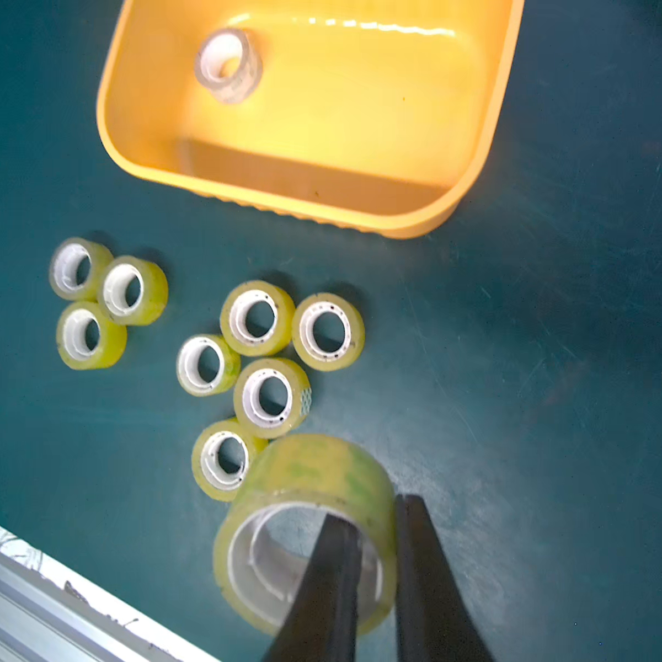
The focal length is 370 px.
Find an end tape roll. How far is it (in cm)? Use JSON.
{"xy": [79, 357], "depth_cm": 27.8}
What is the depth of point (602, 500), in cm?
21.5
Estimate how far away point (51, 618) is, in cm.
28.0
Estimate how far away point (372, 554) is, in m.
0.082
